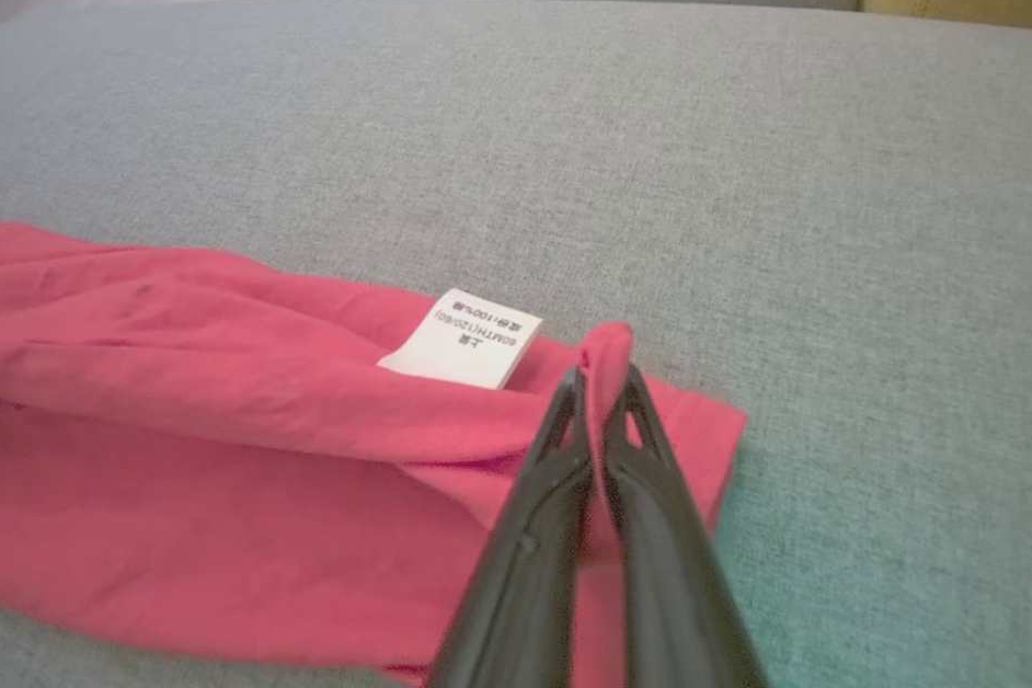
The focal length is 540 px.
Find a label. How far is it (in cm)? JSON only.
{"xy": [463, 339], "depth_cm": 12.7}
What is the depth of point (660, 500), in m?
0.070
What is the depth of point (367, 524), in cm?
14.0
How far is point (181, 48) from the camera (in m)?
0.323
